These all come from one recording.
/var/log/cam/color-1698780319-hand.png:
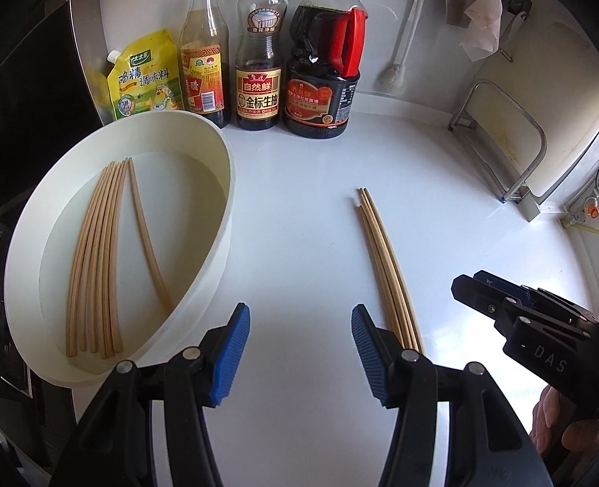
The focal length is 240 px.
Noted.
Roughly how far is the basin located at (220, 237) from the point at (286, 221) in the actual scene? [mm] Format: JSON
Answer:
{"value_mm": 117}
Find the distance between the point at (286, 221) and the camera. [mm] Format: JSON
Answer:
{"value_mm": 245}
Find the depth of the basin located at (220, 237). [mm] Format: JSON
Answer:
{"value_mm": 135}
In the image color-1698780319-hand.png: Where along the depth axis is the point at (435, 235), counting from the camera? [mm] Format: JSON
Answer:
{"value_mm": 260}
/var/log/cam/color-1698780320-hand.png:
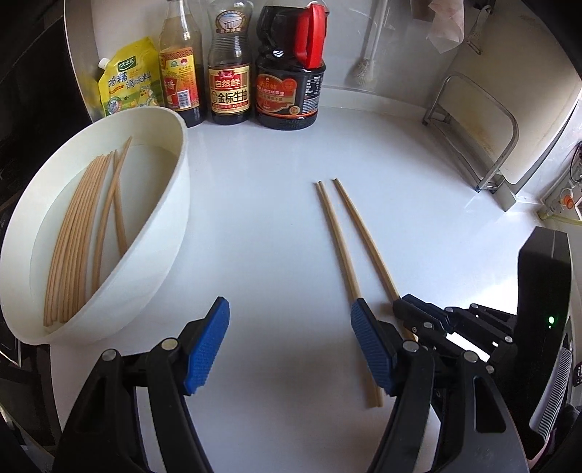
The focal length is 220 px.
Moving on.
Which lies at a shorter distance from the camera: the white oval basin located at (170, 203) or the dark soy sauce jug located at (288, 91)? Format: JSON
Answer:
{"value": "white oval basin"}
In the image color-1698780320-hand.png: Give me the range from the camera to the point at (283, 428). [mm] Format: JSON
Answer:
{"value_mm": 129}
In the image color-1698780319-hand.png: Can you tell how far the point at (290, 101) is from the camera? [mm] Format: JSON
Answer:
{"value_mm": 285}
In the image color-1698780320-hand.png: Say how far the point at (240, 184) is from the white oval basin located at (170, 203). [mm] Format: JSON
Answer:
{"value_mm": 119}
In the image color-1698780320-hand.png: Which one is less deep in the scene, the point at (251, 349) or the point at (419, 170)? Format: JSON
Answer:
{"value": "point at (251, 349)"}
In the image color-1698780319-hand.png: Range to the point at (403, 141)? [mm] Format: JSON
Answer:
{"value_mm": 357}
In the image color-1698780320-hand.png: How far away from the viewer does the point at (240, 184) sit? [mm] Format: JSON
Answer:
{"value_mm": 243}
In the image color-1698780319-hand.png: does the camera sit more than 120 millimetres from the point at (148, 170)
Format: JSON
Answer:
{"value": true}
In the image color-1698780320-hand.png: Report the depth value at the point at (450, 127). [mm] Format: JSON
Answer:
{"value_mm": 380}
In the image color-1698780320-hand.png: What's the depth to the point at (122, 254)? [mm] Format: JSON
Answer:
{"value_mm": 161}
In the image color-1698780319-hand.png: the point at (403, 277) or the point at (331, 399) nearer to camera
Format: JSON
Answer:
{"value": "point at (331, 399)"}
